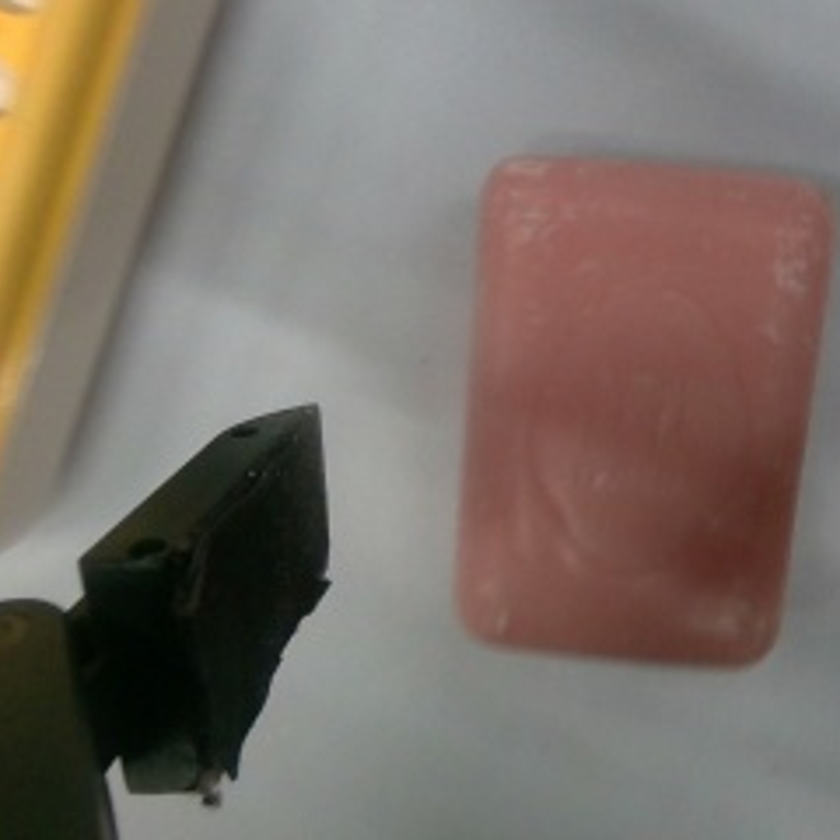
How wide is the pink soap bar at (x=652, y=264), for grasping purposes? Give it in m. 0.050 metres
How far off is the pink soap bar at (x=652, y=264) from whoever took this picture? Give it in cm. 10.6 centimetres
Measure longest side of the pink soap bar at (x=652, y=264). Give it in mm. 74 millimetres
